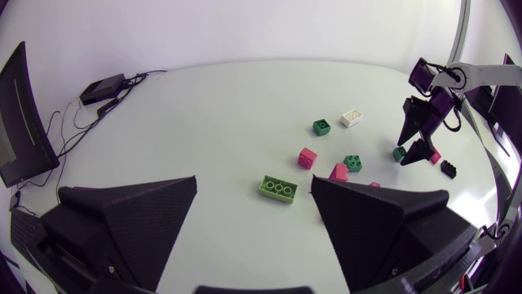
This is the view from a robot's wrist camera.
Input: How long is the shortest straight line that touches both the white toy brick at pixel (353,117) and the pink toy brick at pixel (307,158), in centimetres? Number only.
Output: 15.3
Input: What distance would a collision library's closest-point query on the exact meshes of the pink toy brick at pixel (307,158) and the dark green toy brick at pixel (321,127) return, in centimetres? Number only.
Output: 7.6
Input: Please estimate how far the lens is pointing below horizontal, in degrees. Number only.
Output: 50
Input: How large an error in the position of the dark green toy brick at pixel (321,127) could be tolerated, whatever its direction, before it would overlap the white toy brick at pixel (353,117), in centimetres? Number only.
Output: 5.2
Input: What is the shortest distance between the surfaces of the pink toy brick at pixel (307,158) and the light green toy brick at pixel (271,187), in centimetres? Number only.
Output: 5.1
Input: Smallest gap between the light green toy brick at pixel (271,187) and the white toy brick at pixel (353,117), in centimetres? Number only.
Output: 22.6
